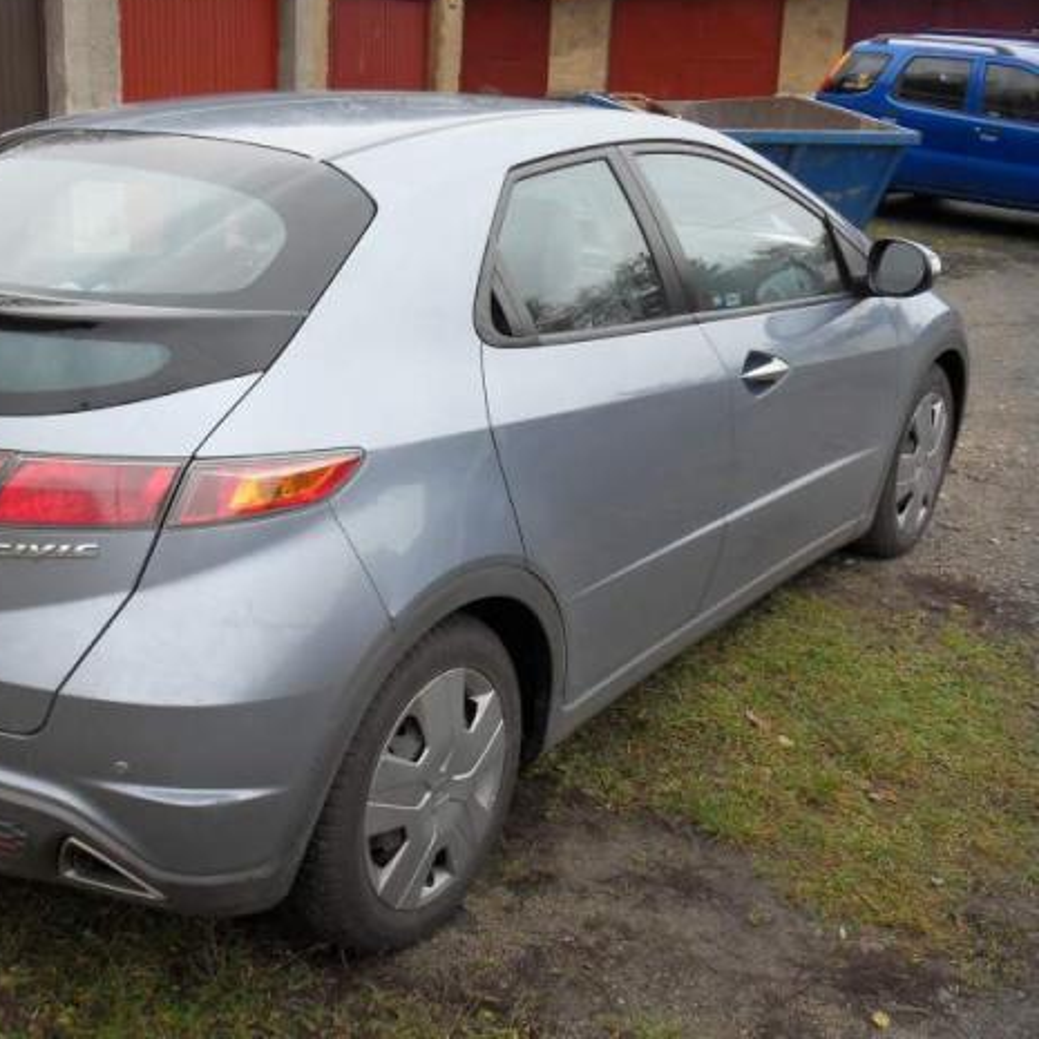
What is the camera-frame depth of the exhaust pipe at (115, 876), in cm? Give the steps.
Edge pixels: (59, 848), (163, 901)
Actual span across the line of sight ≈ 18.9 cm
Span in the image = sqrt((163 - 59)^2 + (901 - 848)^2) = 117 px
Focal length ≈ 1570 px
Depth = focal length * actual span / span in the image = 1570 * 18.9 / 117 = 253.6 cm
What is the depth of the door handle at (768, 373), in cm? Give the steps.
Edge pixels: (742, 370), (789, 370)
Actual span across the line of sight ≈ 11.0 cm
Span in the image = 789 - 742 = 47 px
Depth = focal length * actual span / span in the image = 1570 * 11.0 / 47 = 367.4 cm
